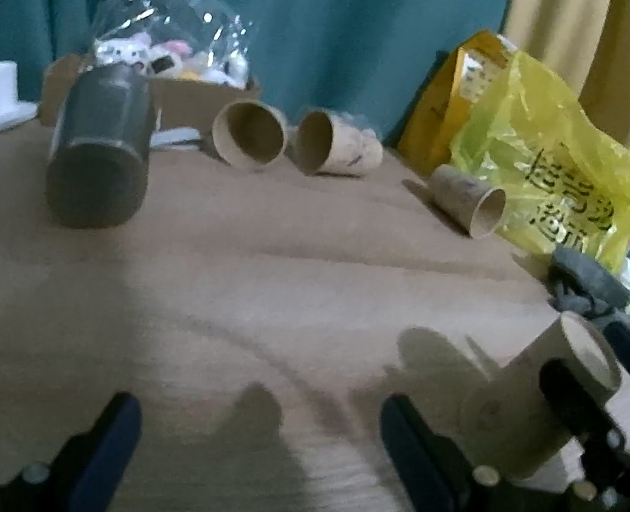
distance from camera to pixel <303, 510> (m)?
0.125 m
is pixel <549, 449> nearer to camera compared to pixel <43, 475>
nope
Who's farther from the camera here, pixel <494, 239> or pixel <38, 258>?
pixel <494, 239>
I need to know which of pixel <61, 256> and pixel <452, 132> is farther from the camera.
pixel <452, 132>
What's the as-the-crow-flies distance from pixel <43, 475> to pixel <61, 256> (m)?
0.172 m
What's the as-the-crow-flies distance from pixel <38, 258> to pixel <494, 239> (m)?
0.478 m
